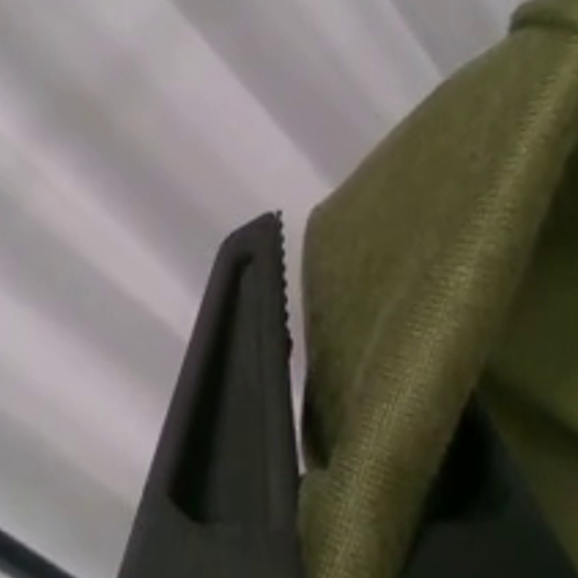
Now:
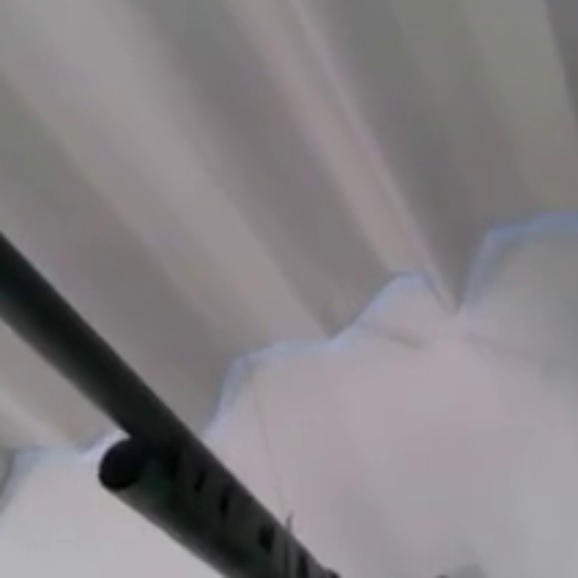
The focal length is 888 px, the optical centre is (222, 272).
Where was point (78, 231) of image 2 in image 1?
[62, 507]
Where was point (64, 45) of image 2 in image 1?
[14, 364]
